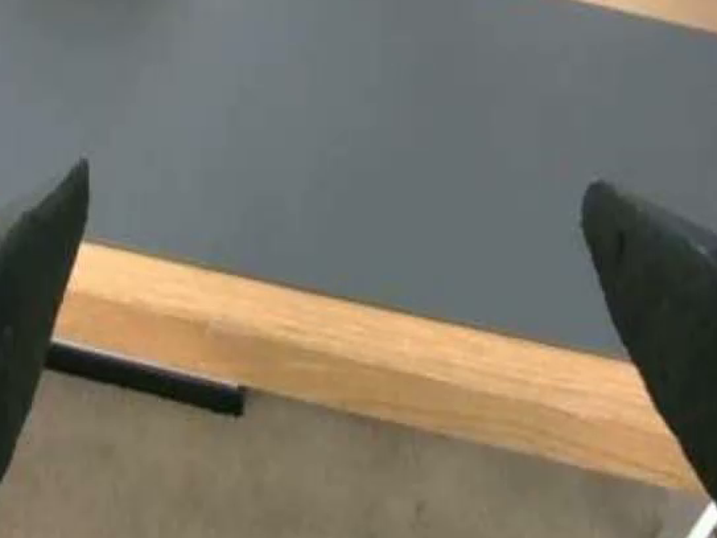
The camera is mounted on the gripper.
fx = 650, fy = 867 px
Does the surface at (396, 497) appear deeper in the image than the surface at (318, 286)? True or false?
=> True.
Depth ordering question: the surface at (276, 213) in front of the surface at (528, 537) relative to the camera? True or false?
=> True.
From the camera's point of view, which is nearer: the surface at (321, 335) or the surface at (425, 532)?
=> the surface at (321, 335)
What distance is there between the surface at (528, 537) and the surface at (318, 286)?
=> Just about 1.16 metres.
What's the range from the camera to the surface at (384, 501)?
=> It's roughly 1.27 metres from the lens.
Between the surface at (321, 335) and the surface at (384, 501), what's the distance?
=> Around 1.07 metres.
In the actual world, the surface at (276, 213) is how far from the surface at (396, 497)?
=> It comes to 1.07 metres.
